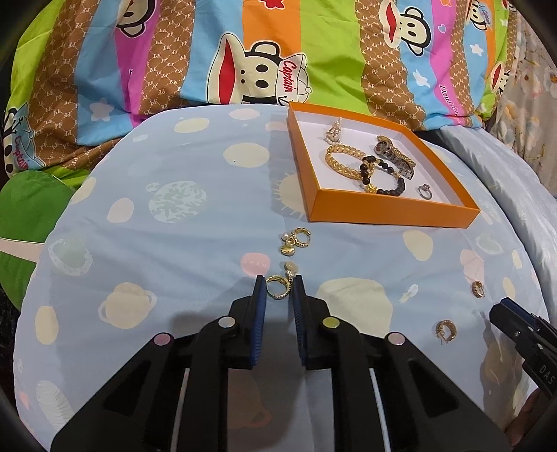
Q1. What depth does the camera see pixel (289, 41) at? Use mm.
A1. 327 mm.

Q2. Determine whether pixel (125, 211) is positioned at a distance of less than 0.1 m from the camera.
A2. No.

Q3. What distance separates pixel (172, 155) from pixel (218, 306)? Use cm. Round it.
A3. 18 cm.

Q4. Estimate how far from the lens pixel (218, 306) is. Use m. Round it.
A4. 0.12 m.

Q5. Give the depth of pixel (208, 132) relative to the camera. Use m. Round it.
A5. 0.25 m.

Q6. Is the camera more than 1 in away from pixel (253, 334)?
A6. Yes.

